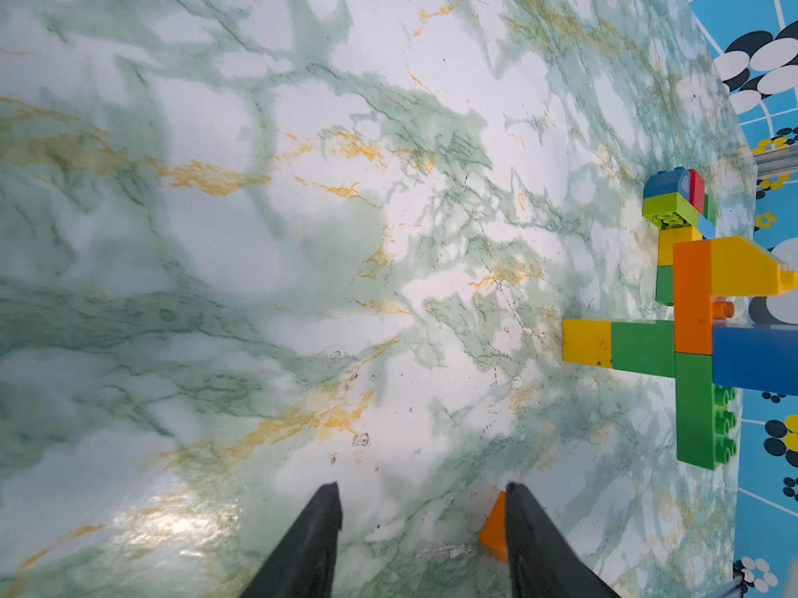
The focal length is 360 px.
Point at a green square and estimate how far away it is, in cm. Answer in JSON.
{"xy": [642, 339], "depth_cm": 24.0}
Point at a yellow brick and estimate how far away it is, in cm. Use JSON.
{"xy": [586, 335], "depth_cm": 27.0}
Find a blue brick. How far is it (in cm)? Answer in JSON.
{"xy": [764, 356], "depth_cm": 19.2}
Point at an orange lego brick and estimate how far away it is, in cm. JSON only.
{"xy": [493, 535], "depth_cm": 23.0}
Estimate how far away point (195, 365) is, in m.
0.138
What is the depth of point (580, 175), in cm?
30.3
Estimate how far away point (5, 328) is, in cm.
10.8
